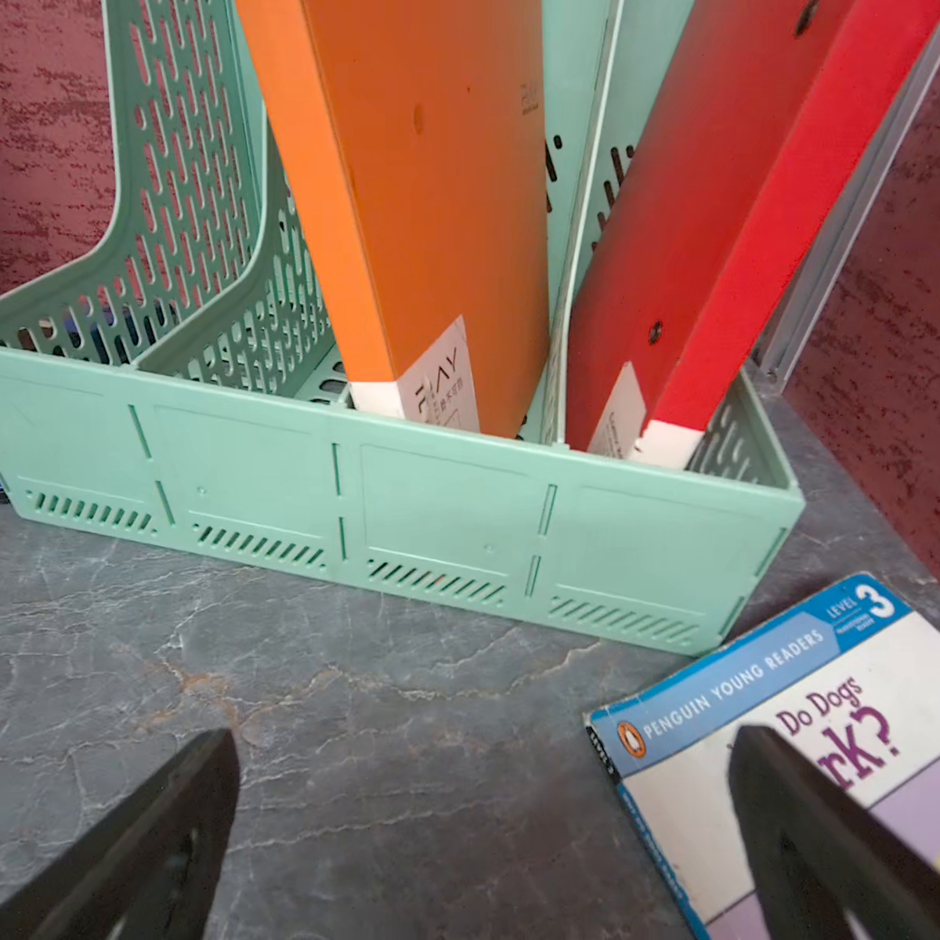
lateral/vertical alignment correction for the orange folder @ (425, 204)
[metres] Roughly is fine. Left 0.02 m, up 0.08 m.
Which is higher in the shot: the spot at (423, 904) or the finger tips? The finger tips.
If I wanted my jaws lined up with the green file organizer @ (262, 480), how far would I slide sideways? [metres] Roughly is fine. Left 0.09 m.
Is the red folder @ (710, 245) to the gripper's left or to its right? Right.
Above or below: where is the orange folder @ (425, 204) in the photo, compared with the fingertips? Above.
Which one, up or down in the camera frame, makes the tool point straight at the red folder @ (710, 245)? Up.
